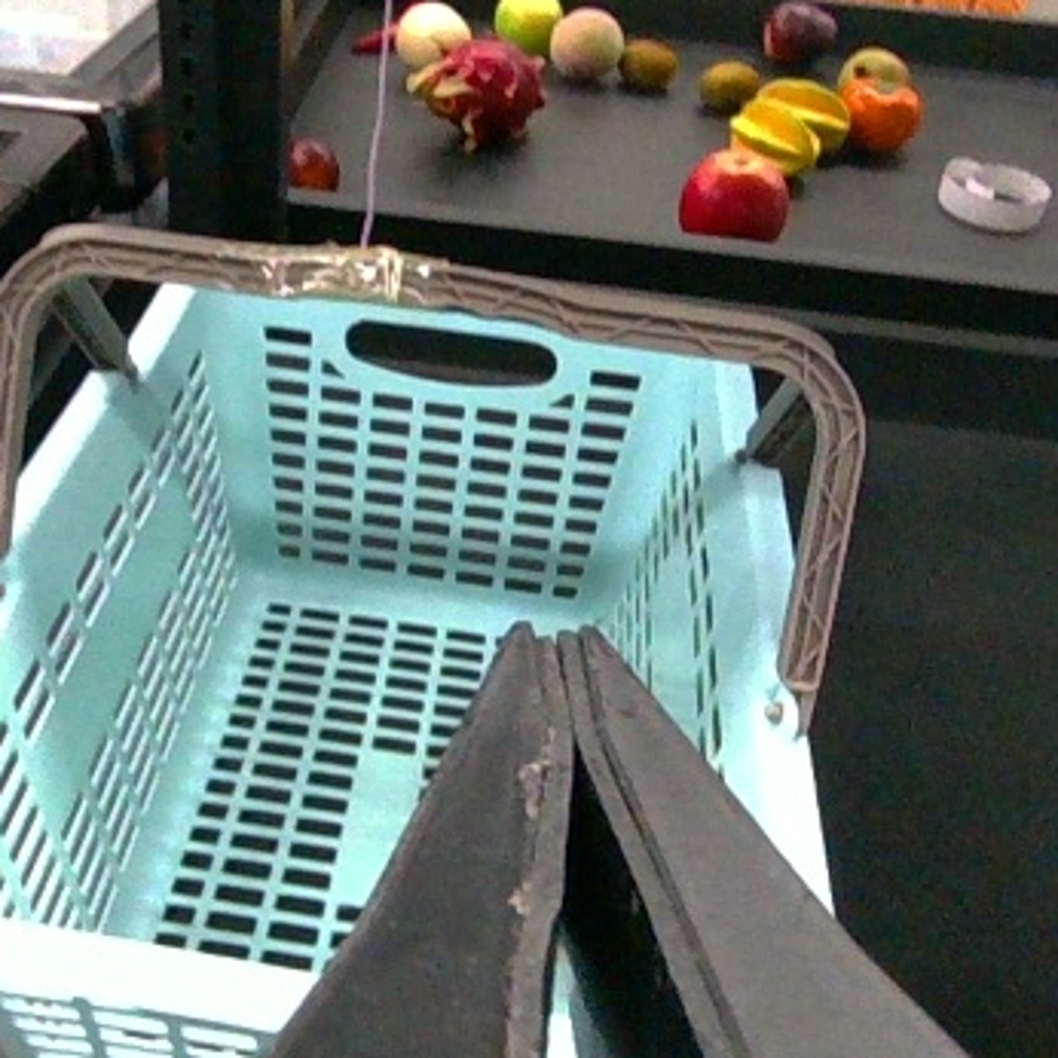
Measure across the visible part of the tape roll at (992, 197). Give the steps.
True size ≈ 10.5 cm
Edges: (939, 188), (1048, 207)
Size in pixels = √((1048 − 939)² + (207 − 188)²) = 111 px
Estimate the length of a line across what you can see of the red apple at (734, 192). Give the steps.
True size ≈ 9.1 cm
Edges: (684, 188), (788, 198)
Size in pixels = √((788 − 684)² + (198 − 188)²) = 104 px
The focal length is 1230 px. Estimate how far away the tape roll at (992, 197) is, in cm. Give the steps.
Depth = focal length × true size / size in pixels = 1230 × 10.5 / 111 = 116.4 cm
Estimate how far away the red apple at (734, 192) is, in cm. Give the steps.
Depth = focal length × true size / size in pixels = 1230 × 9.1 / 104 = 107.6 cm
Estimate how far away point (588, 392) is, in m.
0.64
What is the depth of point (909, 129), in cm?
131.6
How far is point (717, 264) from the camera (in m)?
0.98
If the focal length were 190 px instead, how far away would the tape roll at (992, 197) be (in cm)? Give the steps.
Depth = focal length × true size / size in pixels = 190 × 10.5 / 111 = 18.0 cm
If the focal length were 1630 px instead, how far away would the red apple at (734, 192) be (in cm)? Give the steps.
Depth = focal length × true size / size in pixels = 1630 × 9.1 / 104 = 142.6 cm
